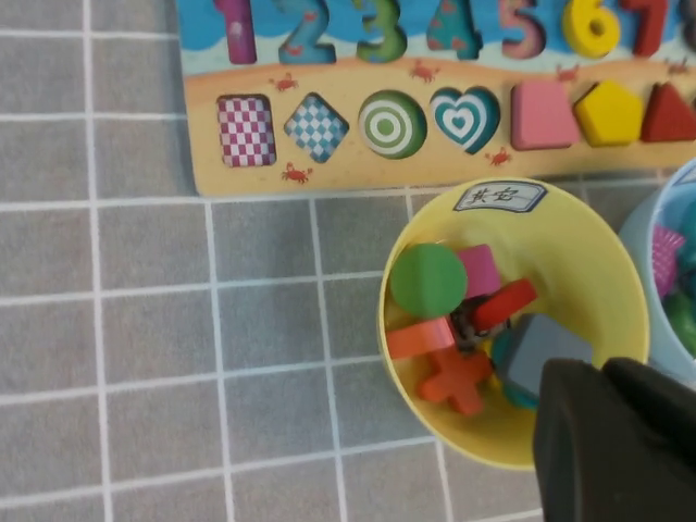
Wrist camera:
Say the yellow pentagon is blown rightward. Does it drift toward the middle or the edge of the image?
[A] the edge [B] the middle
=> A
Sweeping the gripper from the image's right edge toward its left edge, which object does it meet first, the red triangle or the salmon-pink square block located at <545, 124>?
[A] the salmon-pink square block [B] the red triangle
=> B
